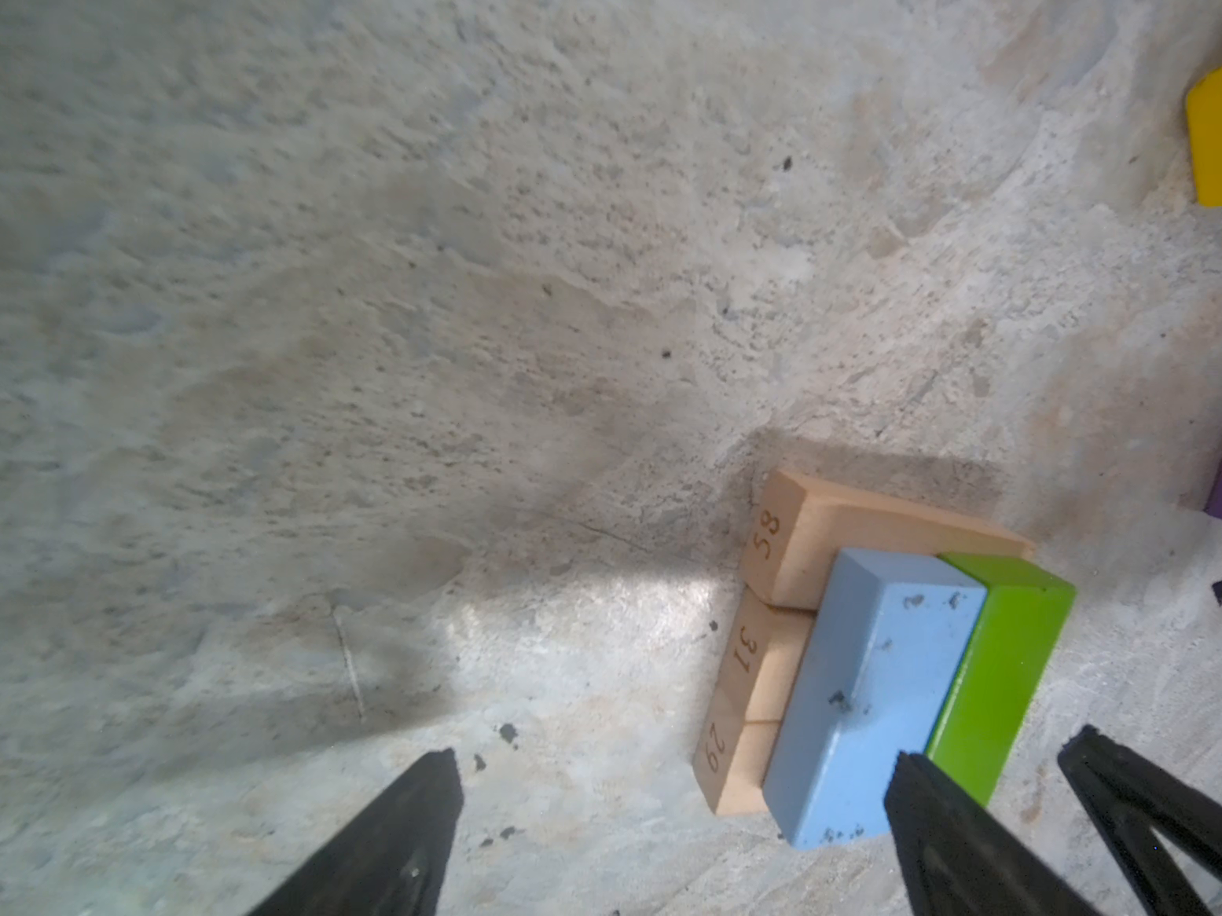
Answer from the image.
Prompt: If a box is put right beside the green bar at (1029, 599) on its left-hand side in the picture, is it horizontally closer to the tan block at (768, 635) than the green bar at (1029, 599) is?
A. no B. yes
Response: B

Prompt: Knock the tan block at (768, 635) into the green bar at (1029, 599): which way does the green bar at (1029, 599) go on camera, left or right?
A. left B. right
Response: B

